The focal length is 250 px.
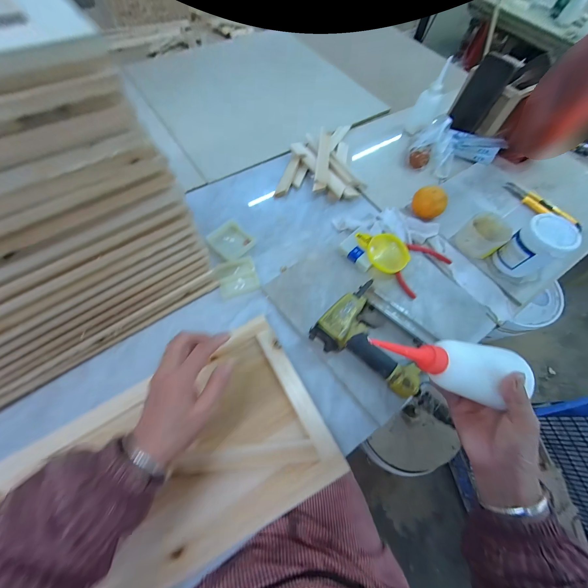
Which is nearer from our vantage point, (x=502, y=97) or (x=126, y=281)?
(x=126, y=281)

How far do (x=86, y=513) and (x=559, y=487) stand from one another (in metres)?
1.441

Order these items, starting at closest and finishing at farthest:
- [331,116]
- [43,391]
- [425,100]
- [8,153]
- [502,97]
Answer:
[8,153] < [43,391] < [502,97] < [425,100] < [331,116]

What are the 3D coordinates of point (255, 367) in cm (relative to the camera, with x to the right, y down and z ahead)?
(-6.2, 11.7, 40.2)

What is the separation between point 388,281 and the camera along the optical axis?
1.564ft

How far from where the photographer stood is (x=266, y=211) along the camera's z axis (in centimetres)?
55.2

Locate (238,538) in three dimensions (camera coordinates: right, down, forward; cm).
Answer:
(-6.8, 30.0, 30.9)

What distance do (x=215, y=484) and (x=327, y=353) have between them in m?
0.234

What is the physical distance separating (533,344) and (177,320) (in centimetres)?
165.1

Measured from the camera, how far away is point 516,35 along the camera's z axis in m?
1.215

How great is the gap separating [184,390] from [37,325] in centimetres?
20.4

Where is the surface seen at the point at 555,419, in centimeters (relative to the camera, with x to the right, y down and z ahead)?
(94.7, 45.4, 91.2)

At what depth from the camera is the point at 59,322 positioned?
0.308 m

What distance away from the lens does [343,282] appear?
1.571 ft

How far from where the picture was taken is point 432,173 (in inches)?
24.71

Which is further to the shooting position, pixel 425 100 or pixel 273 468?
pixel 425 100

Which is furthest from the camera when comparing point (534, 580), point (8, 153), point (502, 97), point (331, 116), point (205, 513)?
point (331, 116)

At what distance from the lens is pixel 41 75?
14.8 cm

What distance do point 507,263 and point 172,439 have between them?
60.6 cm

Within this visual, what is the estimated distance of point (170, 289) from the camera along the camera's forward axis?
15.53 inches

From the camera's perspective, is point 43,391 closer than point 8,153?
No

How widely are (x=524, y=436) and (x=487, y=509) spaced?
0.309 feet

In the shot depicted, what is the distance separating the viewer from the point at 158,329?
42.5 cm
